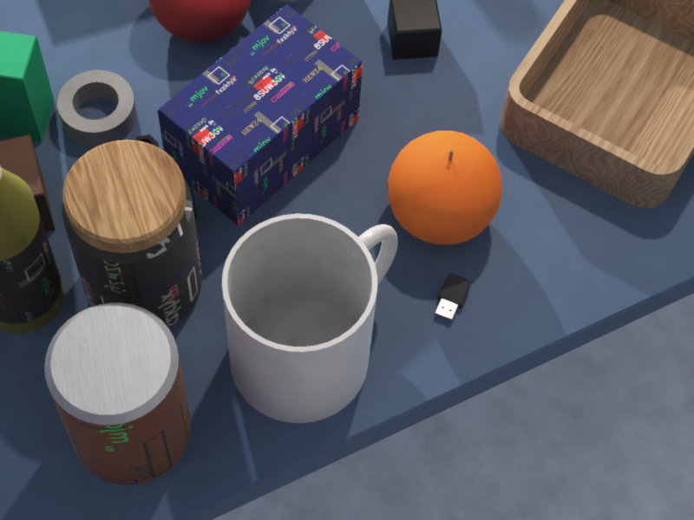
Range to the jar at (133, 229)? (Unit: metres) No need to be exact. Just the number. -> 0.76
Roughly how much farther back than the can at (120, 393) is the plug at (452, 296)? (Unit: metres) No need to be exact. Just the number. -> 0.15
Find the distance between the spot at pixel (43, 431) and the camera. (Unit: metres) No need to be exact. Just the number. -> 0.83
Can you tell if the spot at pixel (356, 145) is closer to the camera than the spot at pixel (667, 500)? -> yes
